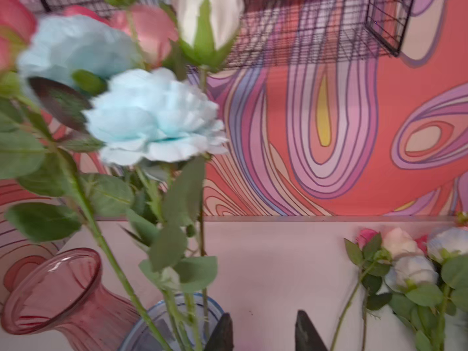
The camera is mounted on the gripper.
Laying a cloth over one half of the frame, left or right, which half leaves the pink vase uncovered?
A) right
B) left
A) right

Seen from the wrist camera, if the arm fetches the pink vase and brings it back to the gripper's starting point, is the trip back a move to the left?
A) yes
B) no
B) no

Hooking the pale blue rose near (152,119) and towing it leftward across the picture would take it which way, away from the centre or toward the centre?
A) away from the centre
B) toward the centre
A) away from the centre

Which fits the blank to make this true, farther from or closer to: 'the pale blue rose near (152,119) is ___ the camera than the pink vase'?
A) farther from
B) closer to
B) closer to

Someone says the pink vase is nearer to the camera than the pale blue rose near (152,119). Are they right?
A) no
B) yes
A) no

